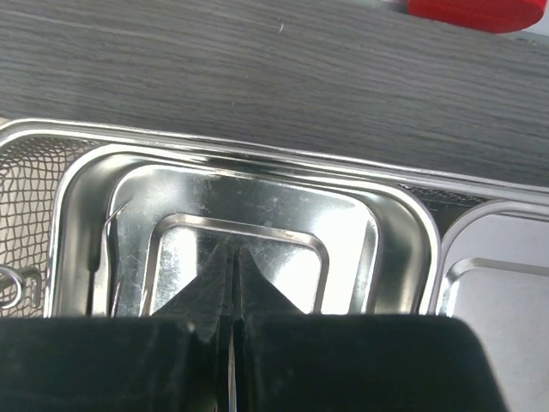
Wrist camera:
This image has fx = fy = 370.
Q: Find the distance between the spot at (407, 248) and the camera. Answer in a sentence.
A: The distance from the camera to the spot at (407, 248) is 17.7 cm.
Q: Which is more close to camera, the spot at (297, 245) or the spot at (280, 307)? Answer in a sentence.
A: Between the spot at (297, 245) and the spot at (280, 307), the one that comes first in depth is the spot at (280, 307).
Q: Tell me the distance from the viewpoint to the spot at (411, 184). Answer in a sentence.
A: In this image, the depth of the spot at (411, 184) is roughly 13.6 cm.
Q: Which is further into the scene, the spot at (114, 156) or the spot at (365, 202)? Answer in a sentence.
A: Depth comparison of the spot at (114, 156) and the spot at (365, 202): the farther is the spot at (365, 202).
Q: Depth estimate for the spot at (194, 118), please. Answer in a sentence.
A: Along the camera's viewing axis, the spot at (194, 118) is 19.5 cm out.
